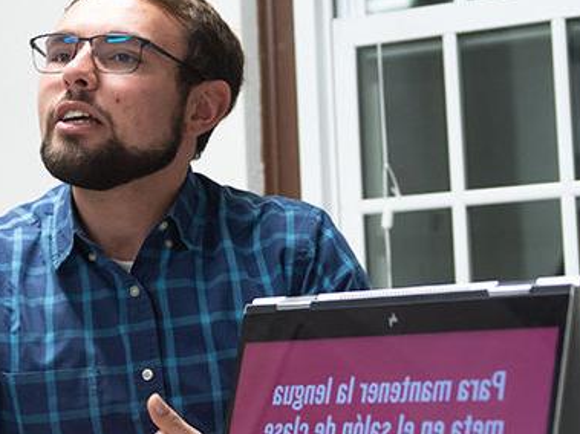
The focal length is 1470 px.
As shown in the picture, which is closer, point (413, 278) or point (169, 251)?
point (169, 251)

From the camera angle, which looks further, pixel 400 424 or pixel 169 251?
pixel 169 251

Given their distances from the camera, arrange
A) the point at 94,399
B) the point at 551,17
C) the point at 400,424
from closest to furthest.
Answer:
the point at 400,424 → the point at 94,399 → the point at 551,17

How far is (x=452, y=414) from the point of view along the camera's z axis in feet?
3.67

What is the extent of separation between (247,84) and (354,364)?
1899 millimetres

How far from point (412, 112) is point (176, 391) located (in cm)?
133

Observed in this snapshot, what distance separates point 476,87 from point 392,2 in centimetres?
26

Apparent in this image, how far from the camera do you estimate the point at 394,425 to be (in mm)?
1135

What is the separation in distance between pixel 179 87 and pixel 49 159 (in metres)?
0.21

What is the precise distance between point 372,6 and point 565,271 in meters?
0.69

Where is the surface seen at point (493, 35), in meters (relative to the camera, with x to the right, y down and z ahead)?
(0.40, -0.36, 2.88)

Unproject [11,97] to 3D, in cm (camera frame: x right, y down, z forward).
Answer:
(-63, -27, 334)

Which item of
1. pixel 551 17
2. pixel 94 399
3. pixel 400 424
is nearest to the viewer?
pixel 400 424

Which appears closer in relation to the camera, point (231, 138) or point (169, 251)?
point (169, 251)

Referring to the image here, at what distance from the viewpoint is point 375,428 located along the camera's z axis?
1141 mm

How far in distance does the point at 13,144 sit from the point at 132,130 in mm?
1618

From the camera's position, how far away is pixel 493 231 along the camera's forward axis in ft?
9.36

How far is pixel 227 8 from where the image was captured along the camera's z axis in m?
3.05

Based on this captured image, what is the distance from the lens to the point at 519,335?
1.12 metres

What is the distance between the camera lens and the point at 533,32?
9.32 feet

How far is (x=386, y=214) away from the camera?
9.60ft

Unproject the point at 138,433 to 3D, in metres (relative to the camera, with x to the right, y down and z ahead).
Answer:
(-0.18, 0.26, 1.75)

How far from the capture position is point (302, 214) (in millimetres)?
1901
